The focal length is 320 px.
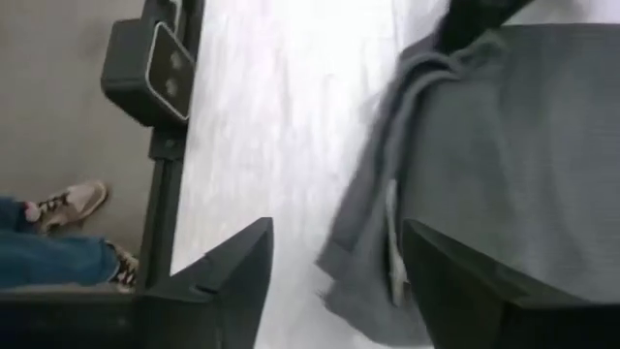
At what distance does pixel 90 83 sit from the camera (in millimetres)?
1174

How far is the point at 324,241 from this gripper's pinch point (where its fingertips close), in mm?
66

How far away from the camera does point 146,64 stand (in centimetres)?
15.9

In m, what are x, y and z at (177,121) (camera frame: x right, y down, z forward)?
(-0.079, -0.033, 0.185)

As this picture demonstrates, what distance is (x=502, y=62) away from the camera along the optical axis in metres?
0.198

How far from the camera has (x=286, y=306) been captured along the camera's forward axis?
0.163 meters

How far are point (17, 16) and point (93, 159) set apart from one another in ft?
2.508

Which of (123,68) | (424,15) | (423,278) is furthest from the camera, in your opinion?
(424,15)

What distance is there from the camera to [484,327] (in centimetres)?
6.4

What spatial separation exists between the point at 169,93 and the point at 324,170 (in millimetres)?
97

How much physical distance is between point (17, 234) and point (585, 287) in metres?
0.966

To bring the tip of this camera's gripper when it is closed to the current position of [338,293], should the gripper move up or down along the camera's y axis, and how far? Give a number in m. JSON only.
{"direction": "down", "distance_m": 0.041}

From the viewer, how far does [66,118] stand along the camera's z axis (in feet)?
3.721

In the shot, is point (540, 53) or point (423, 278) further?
point (540, 53)

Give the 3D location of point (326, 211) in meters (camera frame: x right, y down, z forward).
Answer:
(0.009, 0.020, 0.178)

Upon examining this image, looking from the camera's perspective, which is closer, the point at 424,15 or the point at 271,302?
the point at 271,302

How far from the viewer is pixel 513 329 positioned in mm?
56

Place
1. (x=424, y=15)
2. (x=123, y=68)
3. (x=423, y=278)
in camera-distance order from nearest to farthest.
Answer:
1. (x=423, y=278)
2. (x=123, y=68)
3. (x=424, y=15)

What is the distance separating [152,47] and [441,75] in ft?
0.539

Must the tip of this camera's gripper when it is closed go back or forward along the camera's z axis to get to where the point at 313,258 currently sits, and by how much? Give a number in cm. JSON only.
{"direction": "forward", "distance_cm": 6.1}

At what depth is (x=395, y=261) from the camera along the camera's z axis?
0.161 meters

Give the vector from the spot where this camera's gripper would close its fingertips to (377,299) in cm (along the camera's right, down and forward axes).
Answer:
(2.2, 4.2, 4.6)

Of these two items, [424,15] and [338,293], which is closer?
[338,293]

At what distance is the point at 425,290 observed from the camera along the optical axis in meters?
0.088

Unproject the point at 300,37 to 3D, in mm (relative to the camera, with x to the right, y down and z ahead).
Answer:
(-7, -95, 212)

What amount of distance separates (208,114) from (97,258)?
0.807 meters

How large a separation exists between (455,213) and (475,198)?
15 millimetres
